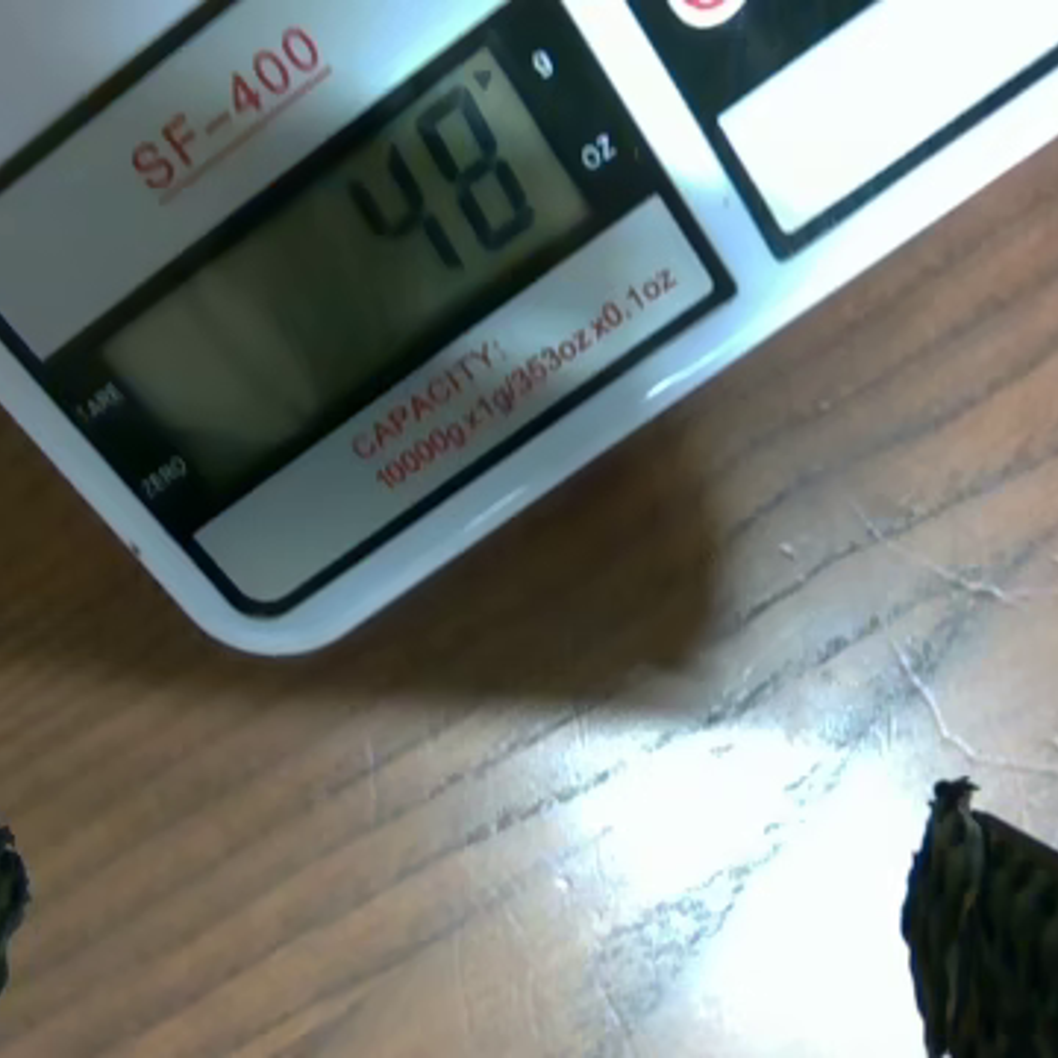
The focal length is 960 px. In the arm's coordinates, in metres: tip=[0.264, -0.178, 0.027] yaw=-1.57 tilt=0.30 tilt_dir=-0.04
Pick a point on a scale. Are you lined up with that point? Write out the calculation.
Scale: at (330, 248)
Going straight down, the gripper lands at: (456, 727)
Error right in the picture ≈ -0.014 m
Error up in the picture ≈ 0.062 m
Picture right, in the arm's axes = (cos(yaw), sin(yaw)) = (cos(-1.57), sin(-1.57)) = (0.001, -1.000)
Picture up, in the arm's axes = (-sin(yaw), cos(yaw)) = (1.000, 0.001)
Move = error right × picture right + error up × picture up = -0.014 × (0.001, -1.000) + 0.062 × (1.000, 0.001) = (0.062, 0.014) m
Goal = tip + move = (0.264, -0.178) + (0.062, 0.014) = (0.326, -0.164) m
Length of the move = √(0.062² + 0.014²) = 0.064 m
Lined up (within 0.02 m)? 0.064 ≥ 0.02, so no
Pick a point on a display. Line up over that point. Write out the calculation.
Display: at (442, 204)
Going straight down, the gripper lands at: (456, 727)
Error right in the picture ≈ -0.002 m
Error up in the picture ≈ 0.066 m
Picture right, in the arm's axes = (cos(yaw), sin(yaw)) = (cos(-1.57), sin(-1.57)) = (0.001, -1.000)
Picture up, in the arm's axes = (-sin(yaw), cos(yaw)) = (1.000, 0.001)
Move = error right × picture right + error up × picture up = -0.002 × (0.001, -1.000) + 0.066 × (1.000, 0.001) = (0.066, 0.002) m
Goal = tip + move = (0.264, -0.178) + (0.066, 0.002) = (0.330, -0.176) m
Length of the move = √(0.066² + 0.002²) = 0.066 m
Lined up before the move (within 0.02 m)? 0.066 ≥ 0.02, so no
